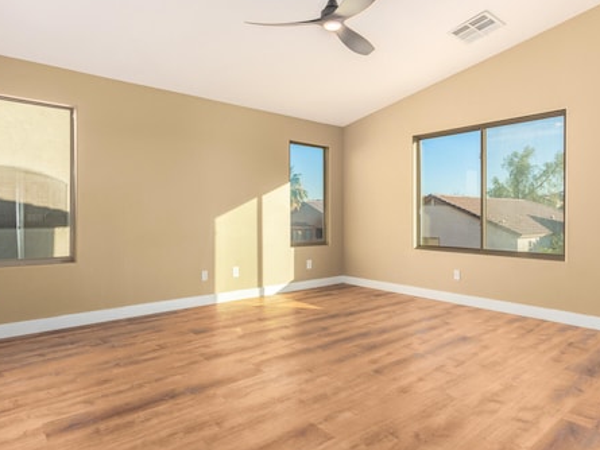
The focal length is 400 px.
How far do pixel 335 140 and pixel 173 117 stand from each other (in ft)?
8.47

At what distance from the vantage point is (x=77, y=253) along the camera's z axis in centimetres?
417

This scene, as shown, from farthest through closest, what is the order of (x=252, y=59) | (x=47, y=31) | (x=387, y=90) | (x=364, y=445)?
(x=387, y=90)
(x=252, y=59)
(x=47, y=31)
(x=364, y=445)

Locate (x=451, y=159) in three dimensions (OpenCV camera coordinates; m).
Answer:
(1.97, -0.85, 5.05)

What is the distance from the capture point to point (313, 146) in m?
6.15

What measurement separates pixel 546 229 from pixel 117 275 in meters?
4.60

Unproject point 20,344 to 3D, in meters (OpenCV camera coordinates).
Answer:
(-2.36, 1.01, 3.64)

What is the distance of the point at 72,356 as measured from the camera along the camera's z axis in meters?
3.32

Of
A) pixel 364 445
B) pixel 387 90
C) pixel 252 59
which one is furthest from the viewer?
pixel 387 90

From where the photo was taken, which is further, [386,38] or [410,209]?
[410,209]

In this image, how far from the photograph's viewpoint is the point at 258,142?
547 centimetres

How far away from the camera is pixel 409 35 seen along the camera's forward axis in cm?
390

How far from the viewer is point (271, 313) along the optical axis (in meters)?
4.58

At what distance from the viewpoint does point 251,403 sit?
95.8 inches

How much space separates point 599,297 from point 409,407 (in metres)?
2.69

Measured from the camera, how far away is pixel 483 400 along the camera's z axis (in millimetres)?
2366

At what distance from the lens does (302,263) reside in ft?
19.7

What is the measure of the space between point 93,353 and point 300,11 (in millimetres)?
3290

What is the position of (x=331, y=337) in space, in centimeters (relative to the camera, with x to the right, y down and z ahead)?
(29, 101, 366)

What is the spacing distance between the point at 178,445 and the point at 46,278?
2753mm

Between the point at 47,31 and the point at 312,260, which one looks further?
the point at 312,260

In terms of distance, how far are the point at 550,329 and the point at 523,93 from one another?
2.49 m

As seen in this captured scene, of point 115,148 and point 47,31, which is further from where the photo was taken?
point 115,148
